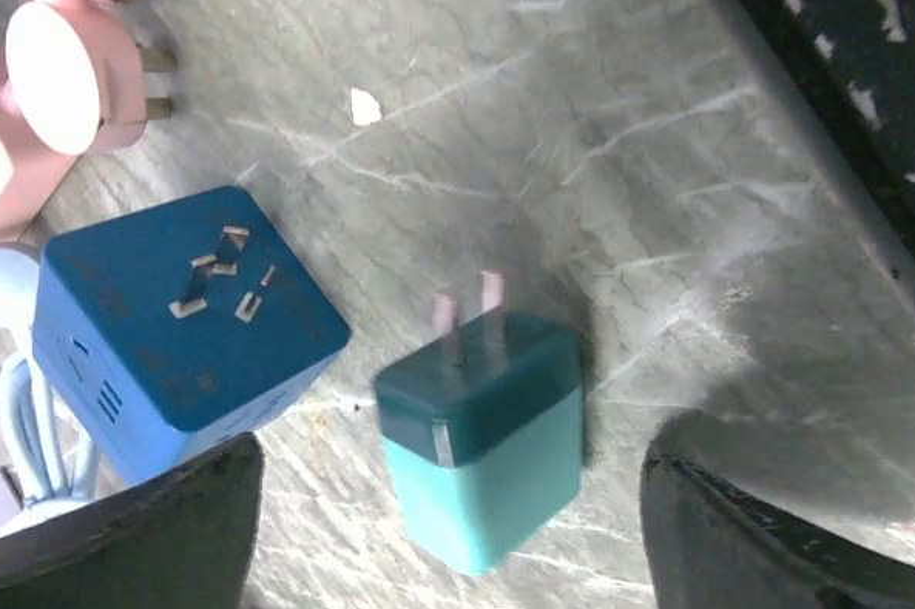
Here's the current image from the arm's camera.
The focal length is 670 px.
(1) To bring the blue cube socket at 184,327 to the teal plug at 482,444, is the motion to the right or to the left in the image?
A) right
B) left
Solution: A
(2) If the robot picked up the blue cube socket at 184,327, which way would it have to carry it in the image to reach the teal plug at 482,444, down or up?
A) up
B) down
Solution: B
